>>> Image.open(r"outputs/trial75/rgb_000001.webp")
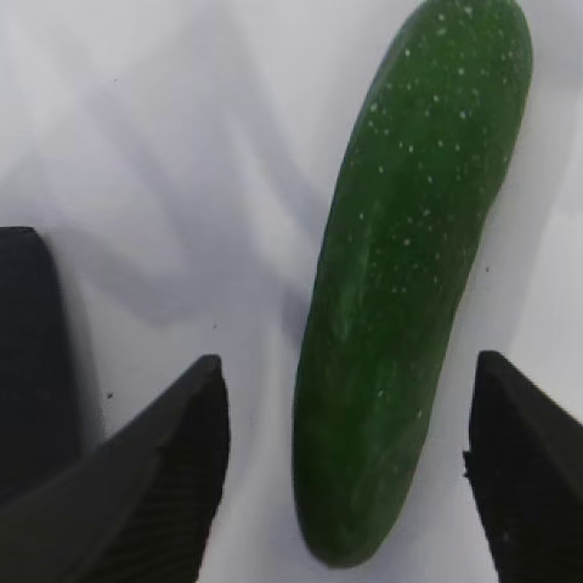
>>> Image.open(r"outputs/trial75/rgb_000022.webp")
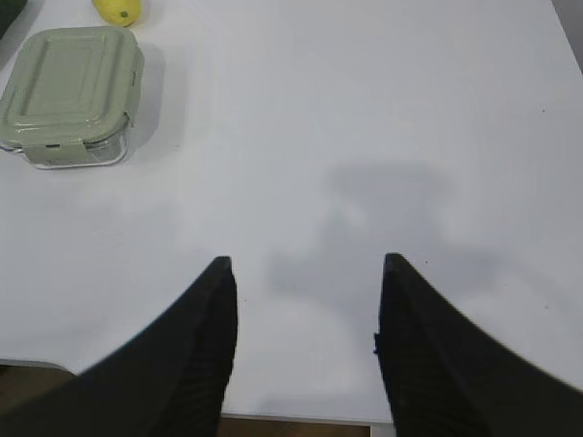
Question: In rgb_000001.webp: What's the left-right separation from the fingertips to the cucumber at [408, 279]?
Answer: It comes to 1.9 cm to the right.

